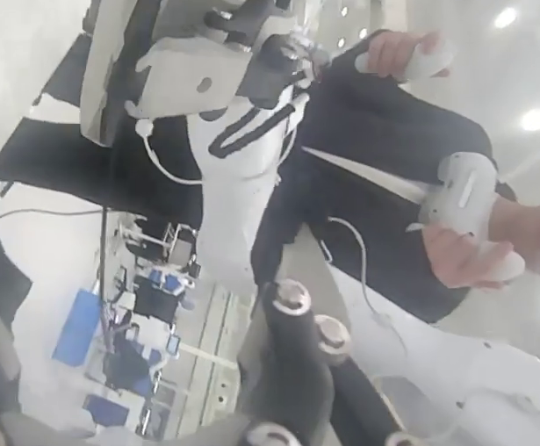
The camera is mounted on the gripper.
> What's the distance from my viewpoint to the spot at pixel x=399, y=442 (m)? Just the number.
0.085
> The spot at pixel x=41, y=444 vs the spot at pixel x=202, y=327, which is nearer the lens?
spot at pixel x=41, y=444
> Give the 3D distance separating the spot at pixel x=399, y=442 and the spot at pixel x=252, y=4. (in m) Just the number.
0.150
